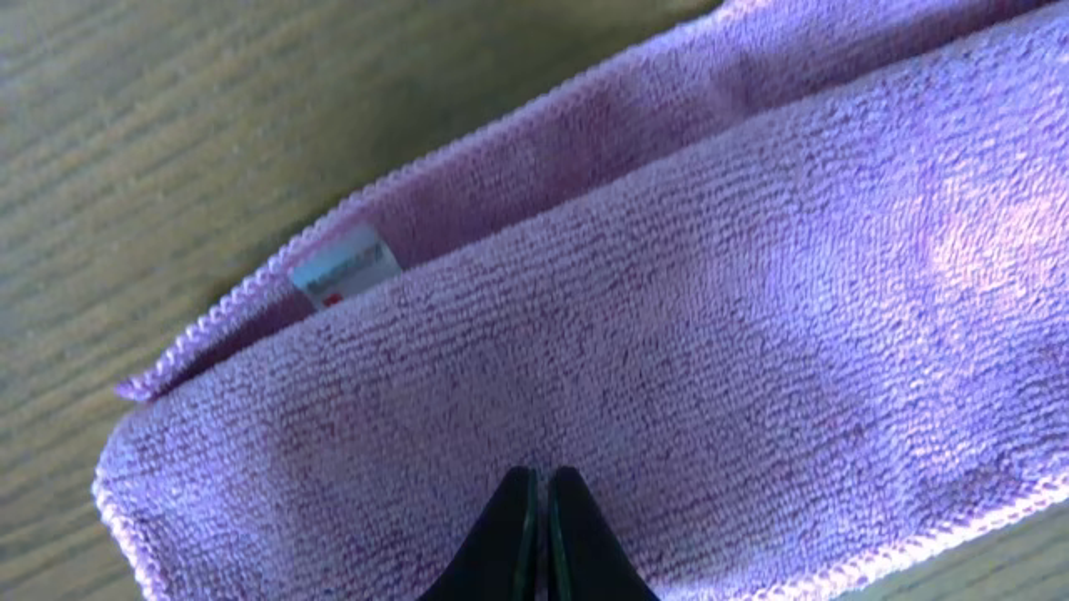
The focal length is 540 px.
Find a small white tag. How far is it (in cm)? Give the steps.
Location: (354, 264)
Edges: (301, 288), (386, 245)
Span in pixels = sqrt((386 - 301)**2 + (288 - 245)**2) = 95 px
Real span ~ 1.9 cm
Depth = focal length * real span / span in pixels = 540 * 1.9 / 95 = 10.8 cm
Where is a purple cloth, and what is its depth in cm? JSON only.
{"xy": [725, 306], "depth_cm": 9.4}
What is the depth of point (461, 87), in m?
0.116
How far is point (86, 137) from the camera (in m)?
0.119
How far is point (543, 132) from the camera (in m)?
0.110
